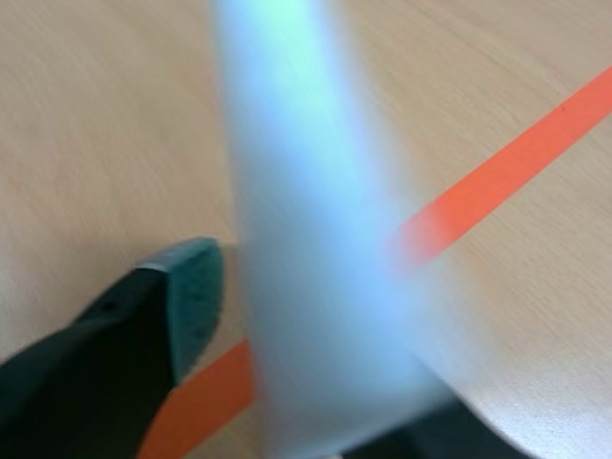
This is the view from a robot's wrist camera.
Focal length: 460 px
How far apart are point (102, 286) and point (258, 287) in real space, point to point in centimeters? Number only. 6.4
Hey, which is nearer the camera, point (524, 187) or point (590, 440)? point (590, 440)
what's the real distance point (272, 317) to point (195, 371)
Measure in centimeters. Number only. 3.5
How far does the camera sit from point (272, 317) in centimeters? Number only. 16.3
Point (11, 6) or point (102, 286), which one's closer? point (102, 286)
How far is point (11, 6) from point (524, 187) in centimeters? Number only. 30.8
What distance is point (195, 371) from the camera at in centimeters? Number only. 16.4
